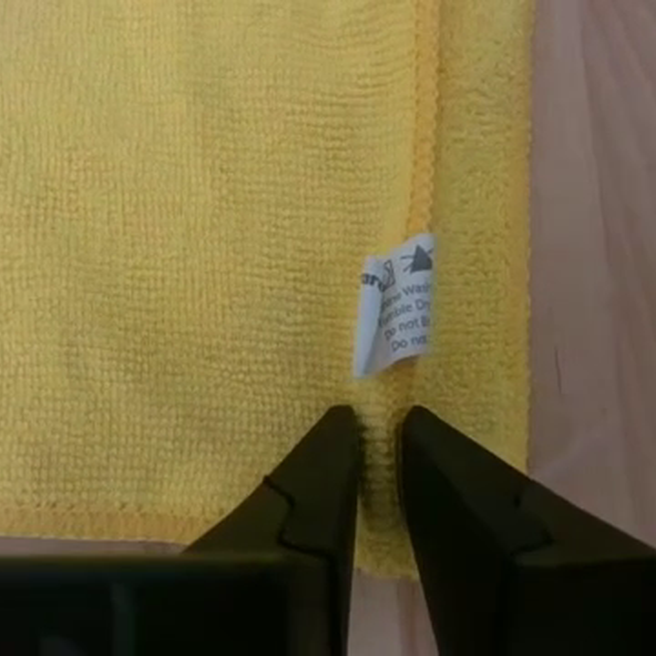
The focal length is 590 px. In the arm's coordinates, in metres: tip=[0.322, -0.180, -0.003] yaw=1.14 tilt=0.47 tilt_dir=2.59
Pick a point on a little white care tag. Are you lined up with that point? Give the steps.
Little white care tag: at (398, 303)
Going straight down, the gripper lands at: (376, 434)
Gap right in the image ≈ 0.004 m
Gap up in the image ≈ 0.025 m
Image right, in the arm's axes = (cos(yaw), sin(yaw)) = (cos(1.14), sin(1.14)) = (0.418, 0.909)
Image up, in the arm's axes = (-sin(yaw), cos(yaw)) = (-0.909, 0.418)
Move = gap right × image right + gap up × image up = 0.004 × (0.418, 0.909) + 0.025 × (-0.909, 0.418) = (-0.021, 0.014) m
Goal = tip + move = (0.322, -0.180) + (-0.021, 0.014) = (0.301, -0.166) m
Distance to move = √((-0.021)² + 0.014²) = 0.025 m
Lined up (within 0.02 m)? 0.025 ≥ 0.02, so no
